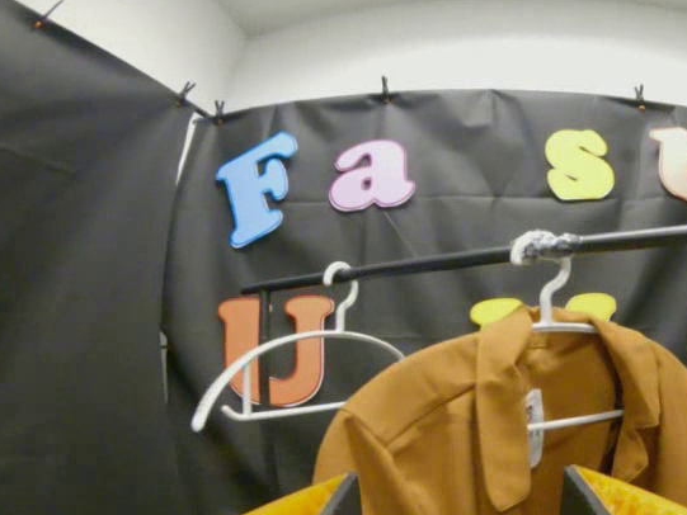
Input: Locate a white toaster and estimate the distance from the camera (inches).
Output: white toaster not visible
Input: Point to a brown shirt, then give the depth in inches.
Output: <488, 495>, 8.9 in
